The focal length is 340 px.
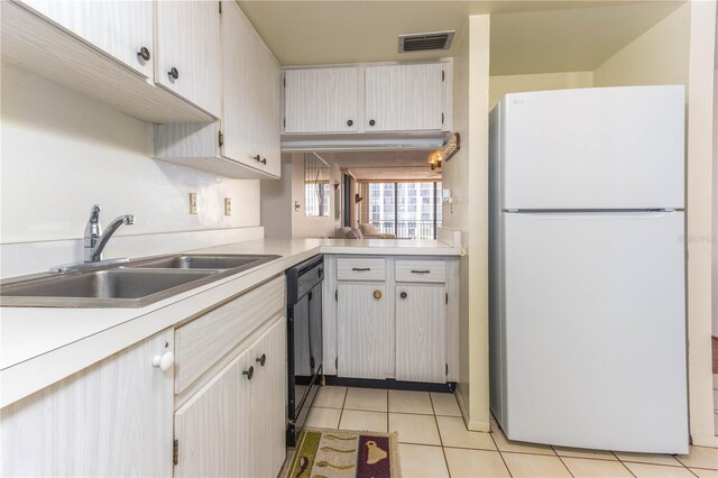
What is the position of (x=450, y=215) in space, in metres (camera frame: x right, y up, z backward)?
(0.62, 0.16, -2.36)

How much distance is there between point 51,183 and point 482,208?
1708 mm

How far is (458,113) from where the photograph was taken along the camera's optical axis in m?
2.02

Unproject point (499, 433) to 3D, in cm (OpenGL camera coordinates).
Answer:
(70, -97, -172)

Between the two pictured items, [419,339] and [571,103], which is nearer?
[571,103]

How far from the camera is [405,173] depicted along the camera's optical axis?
8.21m

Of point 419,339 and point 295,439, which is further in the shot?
point 419,339

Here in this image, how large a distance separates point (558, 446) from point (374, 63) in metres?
2.32

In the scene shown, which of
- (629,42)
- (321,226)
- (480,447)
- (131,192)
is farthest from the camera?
(321,226)

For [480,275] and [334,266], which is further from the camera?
[334,266]

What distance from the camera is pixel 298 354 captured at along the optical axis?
1511 millimetres

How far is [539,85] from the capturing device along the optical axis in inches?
94.9

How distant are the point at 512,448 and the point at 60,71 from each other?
221cm

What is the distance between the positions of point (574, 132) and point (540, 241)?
0.49 meters

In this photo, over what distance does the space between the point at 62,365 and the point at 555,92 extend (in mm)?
1839

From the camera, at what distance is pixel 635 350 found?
1500 mm

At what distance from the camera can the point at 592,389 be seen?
1522 mm

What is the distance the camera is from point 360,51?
2061 millimetres

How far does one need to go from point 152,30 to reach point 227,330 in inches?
35.6

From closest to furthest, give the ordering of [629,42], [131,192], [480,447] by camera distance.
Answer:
1. [131,192]
2. [480,447]
3. [629,42]

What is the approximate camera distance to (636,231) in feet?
4.89

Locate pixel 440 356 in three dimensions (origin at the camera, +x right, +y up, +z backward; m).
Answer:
(0.49, -0.70, -2.06)

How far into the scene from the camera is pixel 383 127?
219 cm
